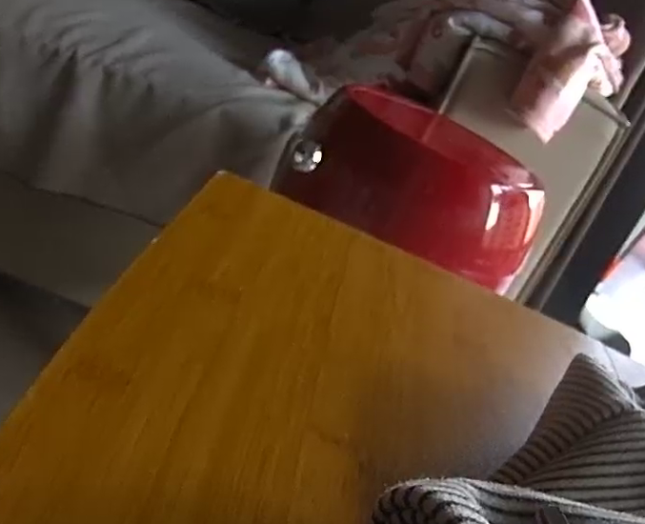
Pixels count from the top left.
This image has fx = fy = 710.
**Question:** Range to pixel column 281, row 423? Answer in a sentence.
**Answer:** I'd say 0.245 metres.

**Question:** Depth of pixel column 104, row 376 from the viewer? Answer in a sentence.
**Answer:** I'd estimate 0.229 metres.

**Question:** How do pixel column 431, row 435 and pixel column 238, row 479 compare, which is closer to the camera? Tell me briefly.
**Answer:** Pixel column 238, row 479.

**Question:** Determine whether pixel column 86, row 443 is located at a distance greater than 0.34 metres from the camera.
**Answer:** no

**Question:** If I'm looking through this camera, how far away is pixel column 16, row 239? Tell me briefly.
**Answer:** Around 1.005 metres.

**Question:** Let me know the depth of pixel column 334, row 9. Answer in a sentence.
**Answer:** That's 1.386 metres.

